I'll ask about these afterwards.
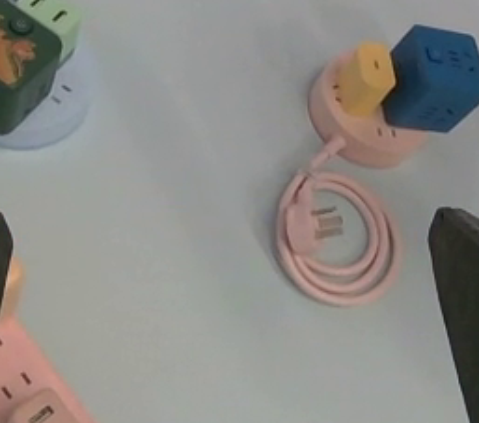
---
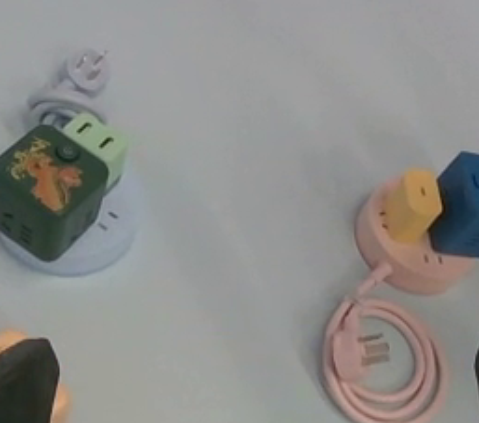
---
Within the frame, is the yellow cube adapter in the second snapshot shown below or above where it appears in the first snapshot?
below
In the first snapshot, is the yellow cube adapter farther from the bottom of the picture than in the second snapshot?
yes
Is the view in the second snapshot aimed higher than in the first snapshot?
yes
